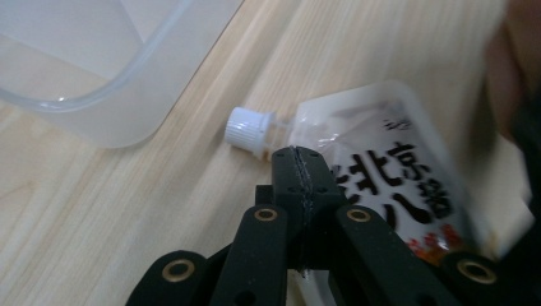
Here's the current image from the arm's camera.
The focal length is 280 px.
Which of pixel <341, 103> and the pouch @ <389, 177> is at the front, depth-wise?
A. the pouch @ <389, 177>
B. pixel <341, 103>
A

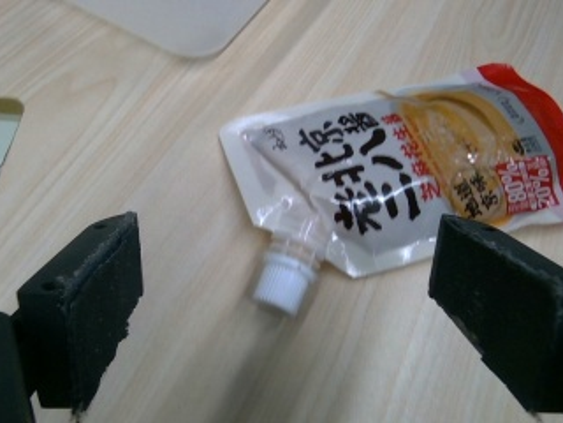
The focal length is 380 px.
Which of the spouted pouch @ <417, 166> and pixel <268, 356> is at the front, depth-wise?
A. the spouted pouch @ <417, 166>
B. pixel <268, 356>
B

